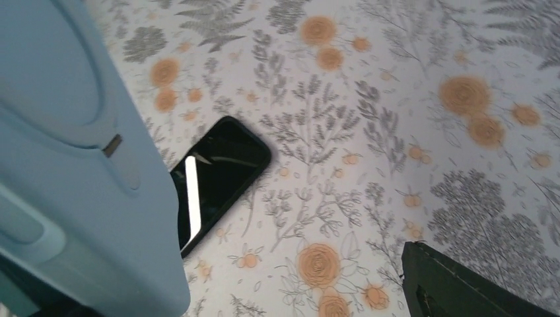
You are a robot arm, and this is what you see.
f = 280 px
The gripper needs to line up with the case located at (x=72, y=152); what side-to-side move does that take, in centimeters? left: 5.1
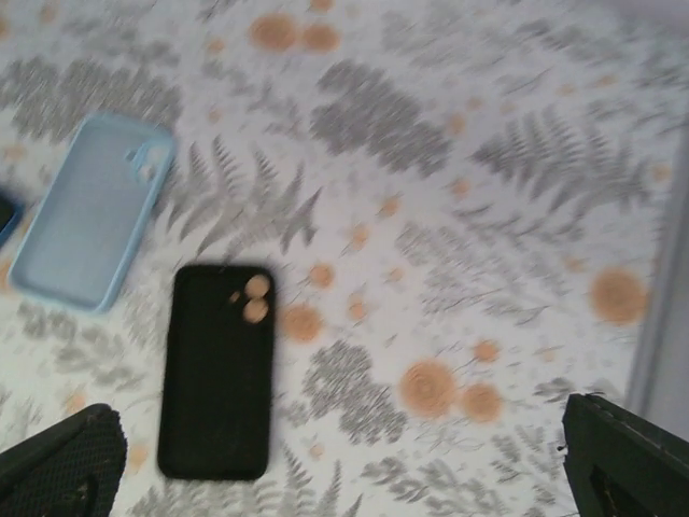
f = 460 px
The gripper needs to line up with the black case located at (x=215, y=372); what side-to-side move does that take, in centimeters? left: 9.5
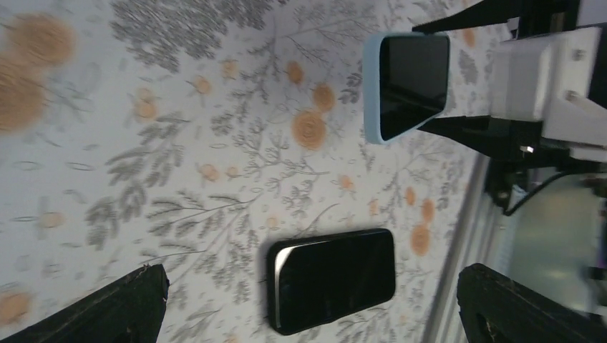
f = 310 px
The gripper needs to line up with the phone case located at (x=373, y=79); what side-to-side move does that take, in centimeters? right: 3.9
